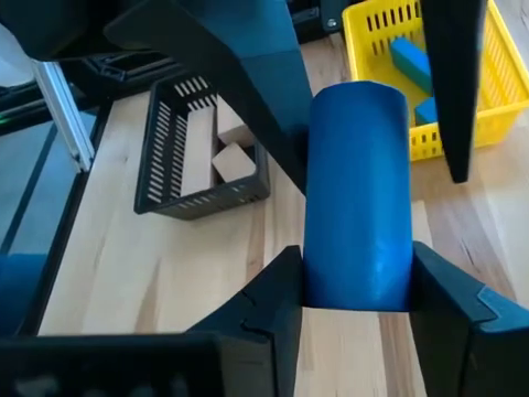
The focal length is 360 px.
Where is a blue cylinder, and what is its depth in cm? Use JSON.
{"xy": [357, 215], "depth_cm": 9.1}
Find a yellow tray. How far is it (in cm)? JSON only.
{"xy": [506, 89], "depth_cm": 25.9}
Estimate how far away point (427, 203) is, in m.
0.27
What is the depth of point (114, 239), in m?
0.36
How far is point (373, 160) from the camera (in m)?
0.09
